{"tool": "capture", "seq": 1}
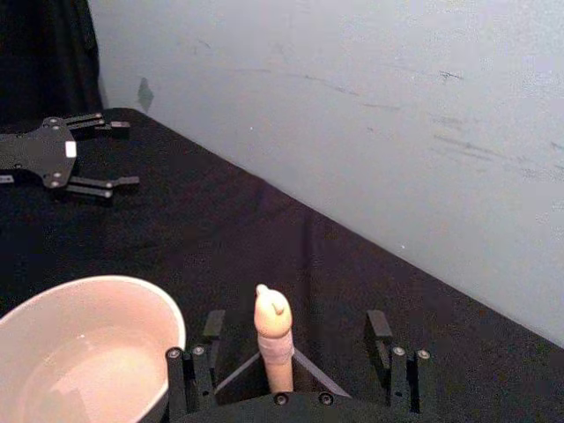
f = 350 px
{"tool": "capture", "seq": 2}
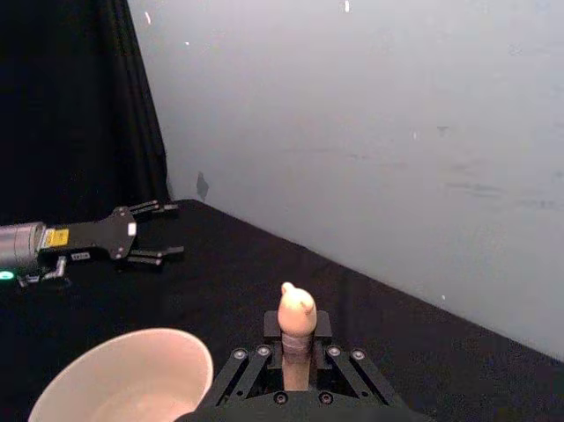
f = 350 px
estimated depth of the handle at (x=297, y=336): 14 centimetres
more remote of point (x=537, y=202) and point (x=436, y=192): point (x=436, y=192)
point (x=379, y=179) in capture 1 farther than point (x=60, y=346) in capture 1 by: 16 centimetres
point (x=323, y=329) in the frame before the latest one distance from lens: 34 centimetres
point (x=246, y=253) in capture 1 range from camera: 42 centimetres
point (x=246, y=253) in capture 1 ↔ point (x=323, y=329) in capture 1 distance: 13 centimetres
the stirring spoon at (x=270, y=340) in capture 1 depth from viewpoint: 16 centimetres
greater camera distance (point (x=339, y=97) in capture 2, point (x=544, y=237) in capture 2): point (x=339, y=97) in capture 2
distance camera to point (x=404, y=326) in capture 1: 35 centimetres
